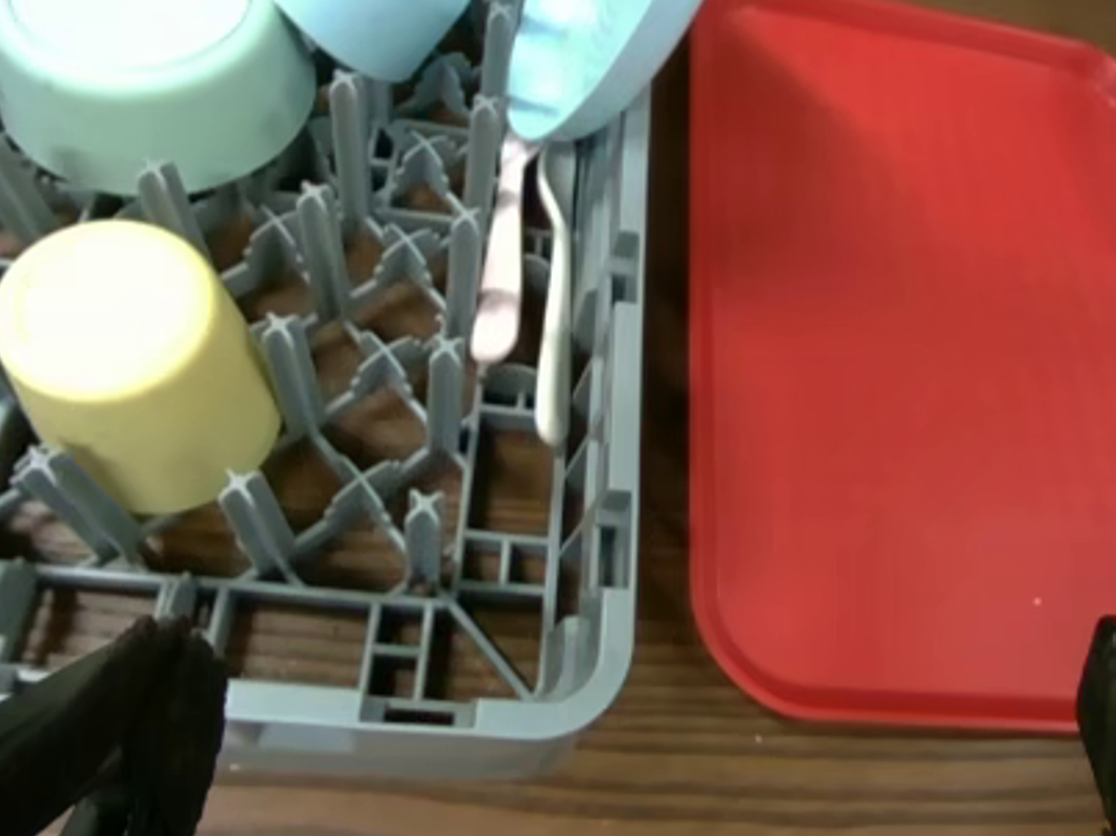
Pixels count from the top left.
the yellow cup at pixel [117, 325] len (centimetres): 9
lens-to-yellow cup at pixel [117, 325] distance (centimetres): 24
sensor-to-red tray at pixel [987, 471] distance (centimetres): 42
